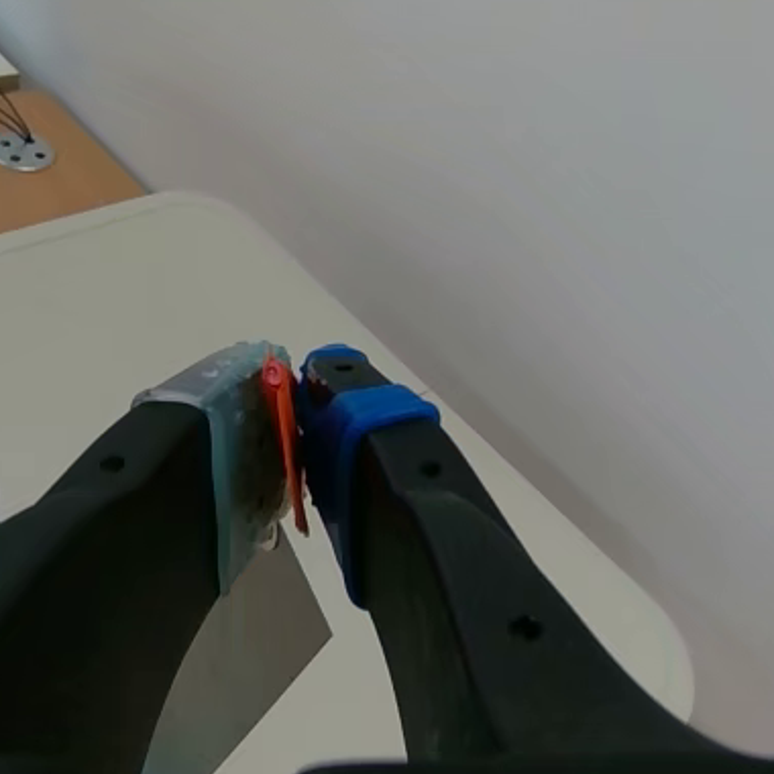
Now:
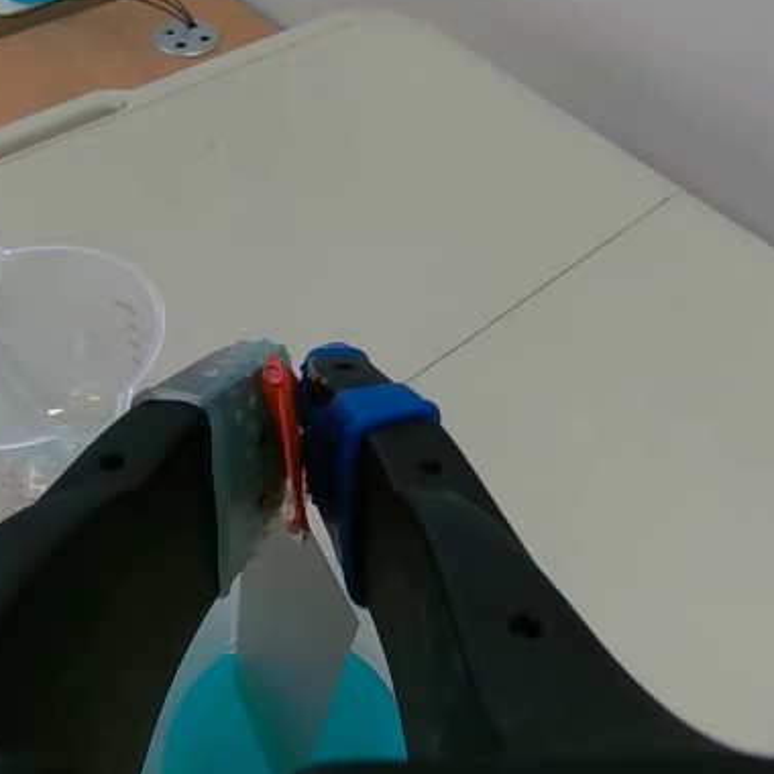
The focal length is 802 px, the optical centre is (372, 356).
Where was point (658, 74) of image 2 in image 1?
[431, 277]
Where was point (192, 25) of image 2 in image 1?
[29, 140]
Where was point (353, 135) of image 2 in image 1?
[173, 309]
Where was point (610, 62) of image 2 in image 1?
[395, 258]
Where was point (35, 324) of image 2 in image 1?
out of view
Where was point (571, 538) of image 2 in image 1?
[312, 677]
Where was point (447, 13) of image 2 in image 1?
[267, 186]
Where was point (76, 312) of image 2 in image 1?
out of view
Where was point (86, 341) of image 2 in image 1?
out of view
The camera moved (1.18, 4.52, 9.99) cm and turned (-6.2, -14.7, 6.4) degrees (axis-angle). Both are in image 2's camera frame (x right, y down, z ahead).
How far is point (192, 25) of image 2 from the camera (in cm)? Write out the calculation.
Same point in image 1: (29, 140)
Lens distortion: small
With the camera's turn undone = (29, 140) rotated by (6.2, 14.7, -6.4) degrees = (221, 91)
Parallax in y = 91 - 25 = 66 px
Pixels from centre = 91 - 356 = -265 px
Depth = (focal length * move down - pixels from centre * move ahead) / parallax = (802 * 4.52 - (-265) * 9.99) / 66 = (3625.04 - (-2647.35)) / 66 = 6272.39 / 66 = 95.0 cm
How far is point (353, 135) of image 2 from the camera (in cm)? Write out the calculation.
Same point in image 1: (173, 309)
Lens distortion: small
With the camera's turn undone = (173, 309) rotated by (6.2, 14.7, -6.4) degrees = (373, 234)
Parallax in y = 234 - 135 = 99 px
Pixels from centre = 234 - 356 = -122 px
Depth = (focal length * move down - pixels from centre * move ahead) / parallax = (802 * 4.52 - (-122) * 9.99) / 99 = (3625.04 - (-1218.78)) / 99 = 4843.82 / 99 = 48.9 cm
